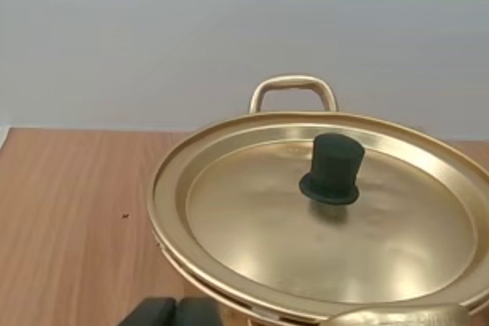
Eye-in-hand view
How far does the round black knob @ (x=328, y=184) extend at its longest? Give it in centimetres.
Looks like 3.1cm.
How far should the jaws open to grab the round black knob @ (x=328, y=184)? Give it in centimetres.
Something like 2.0cm.
